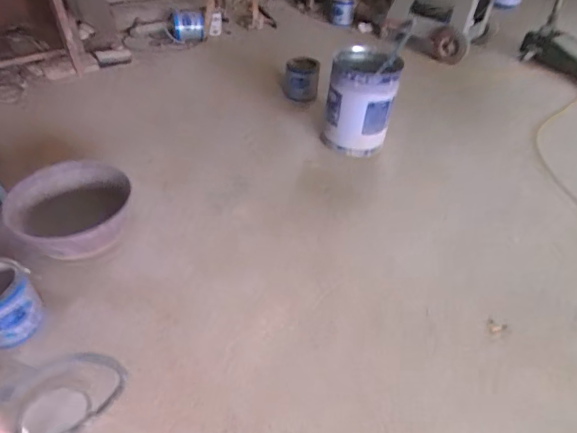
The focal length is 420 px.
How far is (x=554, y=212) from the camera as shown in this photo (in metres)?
1.389

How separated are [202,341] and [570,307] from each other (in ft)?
3.420

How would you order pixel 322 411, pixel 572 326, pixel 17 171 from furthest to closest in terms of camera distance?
pixel 17 171
pixel 572 326
pixel 322 411

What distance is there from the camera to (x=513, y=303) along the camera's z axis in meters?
1.190

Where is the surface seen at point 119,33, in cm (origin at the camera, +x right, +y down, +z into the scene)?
(-101.8, -110.8, 256.5)

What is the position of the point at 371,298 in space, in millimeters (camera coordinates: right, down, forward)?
(242, 238, 1236)

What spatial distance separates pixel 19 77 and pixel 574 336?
8.157 feet

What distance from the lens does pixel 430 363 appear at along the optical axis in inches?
42.72

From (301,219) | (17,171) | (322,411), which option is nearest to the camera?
(322,411)

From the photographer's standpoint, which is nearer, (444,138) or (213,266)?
(213,266)

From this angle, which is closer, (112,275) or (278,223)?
(112,275)

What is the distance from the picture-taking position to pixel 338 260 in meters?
1.340

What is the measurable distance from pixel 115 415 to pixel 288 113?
135.1 cm

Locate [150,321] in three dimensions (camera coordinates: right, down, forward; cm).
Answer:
(-35.8, 27.3, 110.5)

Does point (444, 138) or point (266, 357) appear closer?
point (266, 357)

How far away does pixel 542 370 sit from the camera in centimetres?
108.0

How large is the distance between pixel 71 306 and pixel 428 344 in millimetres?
947

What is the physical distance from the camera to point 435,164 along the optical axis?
1753 mm

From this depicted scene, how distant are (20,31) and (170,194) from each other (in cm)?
131.6

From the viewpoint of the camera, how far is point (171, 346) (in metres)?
1.072

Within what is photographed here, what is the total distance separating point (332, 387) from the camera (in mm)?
1035

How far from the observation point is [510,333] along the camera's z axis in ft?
3.743

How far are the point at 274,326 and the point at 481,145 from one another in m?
1.223
